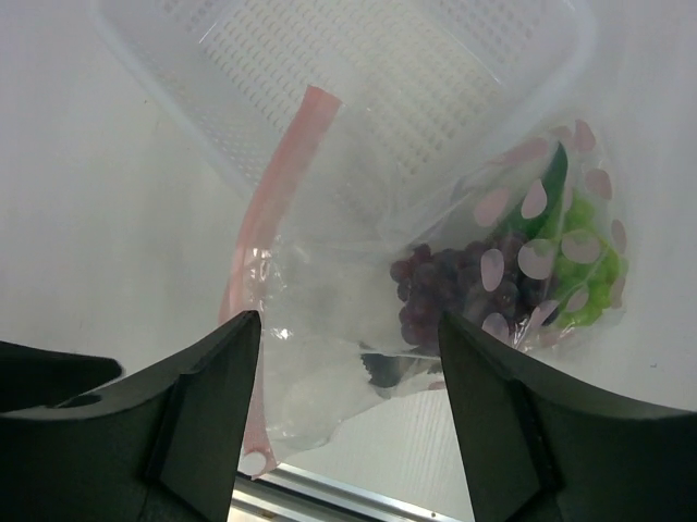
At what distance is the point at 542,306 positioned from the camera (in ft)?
0.929

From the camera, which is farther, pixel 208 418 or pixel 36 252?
pixel 36 252

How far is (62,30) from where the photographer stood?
47.9 cm

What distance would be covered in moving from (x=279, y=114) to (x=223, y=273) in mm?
172

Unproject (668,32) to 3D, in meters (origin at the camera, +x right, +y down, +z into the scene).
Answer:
(0.270, -0.200, 0.362)

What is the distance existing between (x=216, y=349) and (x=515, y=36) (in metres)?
0.373

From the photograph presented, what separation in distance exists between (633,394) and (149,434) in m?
0.420

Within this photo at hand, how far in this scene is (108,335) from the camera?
47.3cm

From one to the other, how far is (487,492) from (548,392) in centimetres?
3.7

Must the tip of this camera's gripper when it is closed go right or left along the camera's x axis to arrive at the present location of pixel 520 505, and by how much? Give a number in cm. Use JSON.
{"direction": "right", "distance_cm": 3.4}

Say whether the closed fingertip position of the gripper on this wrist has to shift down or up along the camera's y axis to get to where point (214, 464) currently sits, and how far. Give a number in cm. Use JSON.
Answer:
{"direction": "down", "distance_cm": 2.9}

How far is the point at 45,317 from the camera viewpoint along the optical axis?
0.489m

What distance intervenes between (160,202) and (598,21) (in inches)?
17.99

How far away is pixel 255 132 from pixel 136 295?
22.1 cm

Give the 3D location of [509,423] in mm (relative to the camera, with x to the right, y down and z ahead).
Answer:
(31, 32, 85)

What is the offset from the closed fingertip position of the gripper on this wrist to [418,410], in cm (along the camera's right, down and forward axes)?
(6.5, 12.0, 26.0)

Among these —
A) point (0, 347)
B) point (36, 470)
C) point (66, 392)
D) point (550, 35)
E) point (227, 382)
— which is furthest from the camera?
point (550, 35)

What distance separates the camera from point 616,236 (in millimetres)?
328

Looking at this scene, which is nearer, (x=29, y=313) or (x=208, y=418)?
(x=208, y=418)

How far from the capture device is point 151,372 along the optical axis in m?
0.092

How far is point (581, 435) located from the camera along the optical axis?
0.193 feet

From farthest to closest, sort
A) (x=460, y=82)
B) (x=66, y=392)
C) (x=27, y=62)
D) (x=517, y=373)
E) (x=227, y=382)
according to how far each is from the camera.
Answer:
(x=27, y=62), (x=460, y=82), (x=66, y=392), (x=227, y=382), (x=517, y=373)

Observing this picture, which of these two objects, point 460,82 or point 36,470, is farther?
point 460,82

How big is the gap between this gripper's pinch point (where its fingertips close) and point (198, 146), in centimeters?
24.6

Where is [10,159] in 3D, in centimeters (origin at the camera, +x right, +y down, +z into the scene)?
(-40.3, -12.5, 49.6)

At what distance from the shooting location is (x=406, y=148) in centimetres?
40.5

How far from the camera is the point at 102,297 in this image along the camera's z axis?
1.553 ft
